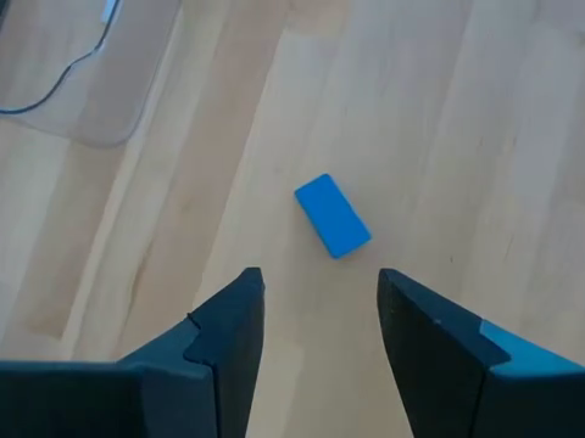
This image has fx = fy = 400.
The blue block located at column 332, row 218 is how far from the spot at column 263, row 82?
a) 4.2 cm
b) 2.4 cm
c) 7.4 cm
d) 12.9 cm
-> d
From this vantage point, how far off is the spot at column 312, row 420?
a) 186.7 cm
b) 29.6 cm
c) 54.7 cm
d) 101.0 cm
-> b
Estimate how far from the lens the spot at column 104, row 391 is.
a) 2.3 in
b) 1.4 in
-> b
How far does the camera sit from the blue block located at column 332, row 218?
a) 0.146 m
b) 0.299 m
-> b
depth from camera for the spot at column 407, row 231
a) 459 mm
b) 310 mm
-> b
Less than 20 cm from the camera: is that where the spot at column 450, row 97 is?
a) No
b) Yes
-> a
